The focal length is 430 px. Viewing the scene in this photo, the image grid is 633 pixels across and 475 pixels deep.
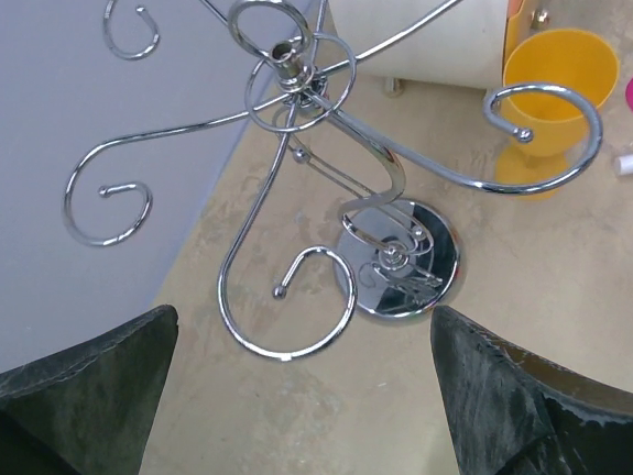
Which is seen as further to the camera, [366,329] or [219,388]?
[219,388]

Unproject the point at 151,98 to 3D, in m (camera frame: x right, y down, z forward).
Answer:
(-0.191, -0.161, 0.502)

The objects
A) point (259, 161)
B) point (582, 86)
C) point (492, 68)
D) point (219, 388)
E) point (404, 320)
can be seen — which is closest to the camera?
point (582, 86)

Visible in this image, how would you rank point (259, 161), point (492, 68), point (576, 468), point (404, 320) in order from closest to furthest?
1. point (576, 468)
2. point (492, 68)
3. point (404, 320)
4. point (259, 161)

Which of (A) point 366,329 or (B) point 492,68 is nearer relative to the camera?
(B) point 492,68

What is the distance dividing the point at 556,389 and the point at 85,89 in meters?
0.48

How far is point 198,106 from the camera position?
56.3cm

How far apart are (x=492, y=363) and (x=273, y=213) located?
1.587ft

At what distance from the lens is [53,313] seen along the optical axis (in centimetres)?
47.9

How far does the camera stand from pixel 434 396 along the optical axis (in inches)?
17.09

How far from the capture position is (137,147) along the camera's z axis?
1.659 ft

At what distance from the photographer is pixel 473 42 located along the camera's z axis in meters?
0.38

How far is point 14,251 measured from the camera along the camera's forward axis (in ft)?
1.39

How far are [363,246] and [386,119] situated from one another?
17.4 centimetres

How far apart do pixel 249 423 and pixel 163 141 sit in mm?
354

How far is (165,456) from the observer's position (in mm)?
507

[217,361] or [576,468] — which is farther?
[217,361]

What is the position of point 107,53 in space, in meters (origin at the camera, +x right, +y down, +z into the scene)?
(-0.213, -0.188, 0.442)

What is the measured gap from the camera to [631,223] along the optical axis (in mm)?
425

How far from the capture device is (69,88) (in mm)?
421

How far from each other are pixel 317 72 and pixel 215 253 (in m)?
0.41

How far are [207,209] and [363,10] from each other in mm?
331

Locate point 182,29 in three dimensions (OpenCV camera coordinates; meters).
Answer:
(-0.157, -0.244, 0.506)
